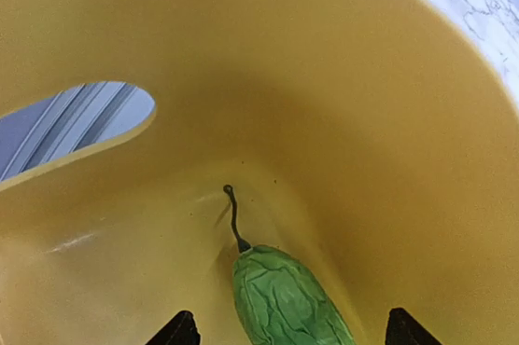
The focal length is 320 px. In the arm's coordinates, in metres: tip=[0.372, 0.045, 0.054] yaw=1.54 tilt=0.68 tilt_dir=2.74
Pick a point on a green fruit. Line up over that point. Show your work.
Green fruit: at (300, 337)
Going straight down, the gripper lands at: (280, 316)
Offset right in the image ~ 0.007 m
Offset up in the image ~ -0.009 m
Image right, in the arm's axes = (cos(yaw), sin(yaw)) = (cos(1.54), sin(1.54)) = (0.031, 1.000)
Image up, in the arm's axes = (-sin(yaw), cos(yaw)) = (-1.000, 0.031)
Move = offset right * image right + offset up * image up = 0.007 * (0.031, 1.000) + (-0.009) * (-1.000, 0.031) = (0.009, 0.007) m
Goal = tip + move = (0.372, 0.045) + (0.009, 0.007) = (0.381, 0.052) m
Length of the move = sqrt(0.009**2 + 0.007**2) = 0.011 m
Lined up to begin with (within 0.02 m)? 0.011 < 0.02, so yes
